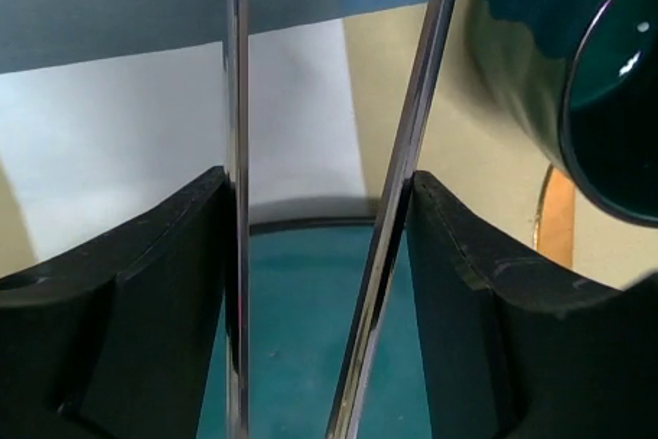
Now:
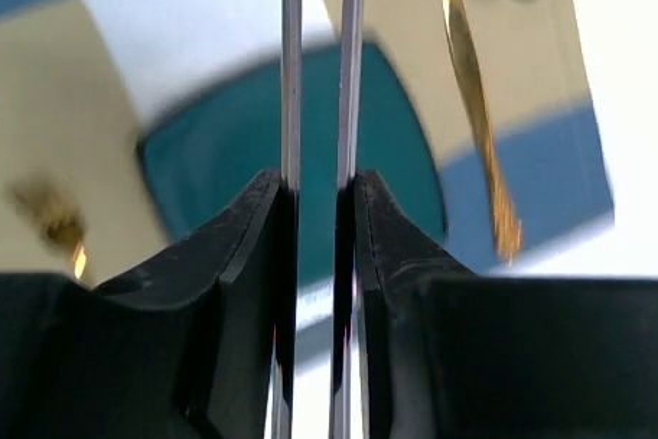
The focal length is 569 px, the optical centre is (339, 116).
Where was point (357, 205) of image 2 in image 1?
on the gripper
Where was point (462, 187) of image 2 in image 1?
hidden
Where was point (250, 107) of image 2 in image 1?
hidden
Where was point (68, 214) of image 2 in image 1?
out of view
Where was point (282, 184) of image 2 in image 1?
on the gripper
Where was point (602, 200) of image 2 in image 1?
out of view
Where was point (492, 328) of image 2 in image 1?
on the gripper
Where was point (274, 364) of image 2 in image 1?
on the gripper
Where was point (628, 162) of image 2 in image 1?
out of view
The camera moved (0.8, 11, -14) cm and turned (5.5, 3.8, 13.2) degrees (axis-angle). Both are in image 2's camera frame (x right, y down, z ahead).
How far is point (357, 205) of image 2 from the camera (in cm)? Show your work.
In image 1: it moves with the camera, so can't triangulate
Depth ≈ 11.4 cm
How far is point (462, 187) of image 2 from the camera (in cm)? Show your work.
In image 1: hidden, so can't triangulate
Depth ≈ 43.4 cm
